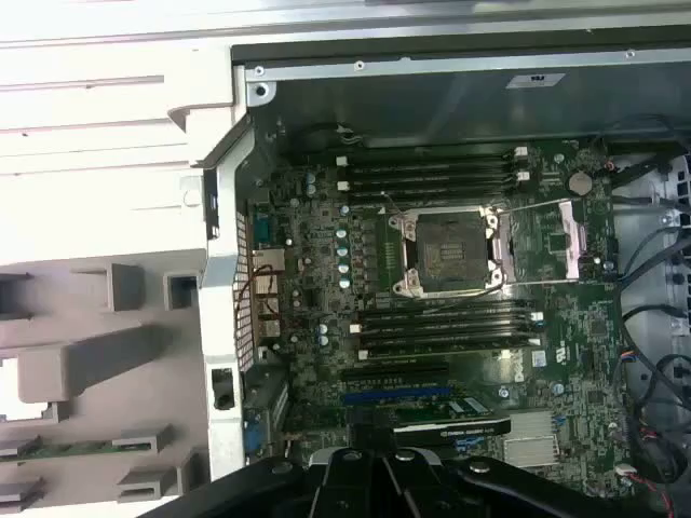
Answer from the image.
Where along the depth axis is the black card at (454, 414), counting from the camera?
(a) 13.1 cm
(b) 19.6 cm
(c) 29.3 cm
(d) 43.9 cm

c

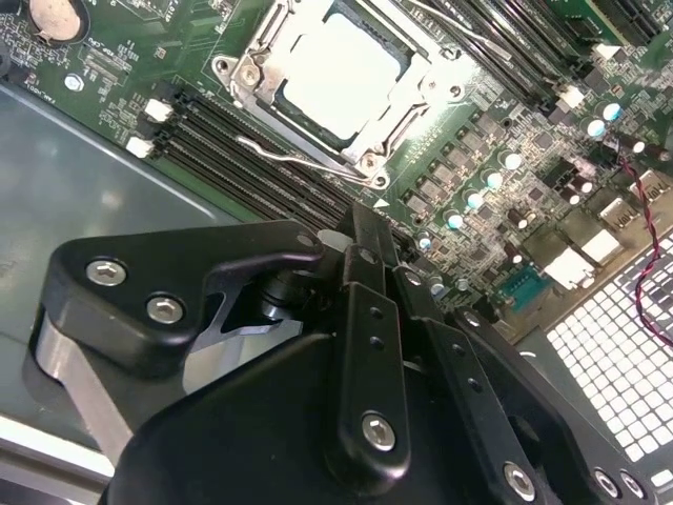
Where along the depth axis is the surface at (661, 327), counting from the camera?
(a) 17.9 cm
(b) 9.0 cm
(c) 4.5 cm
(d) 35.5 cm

a

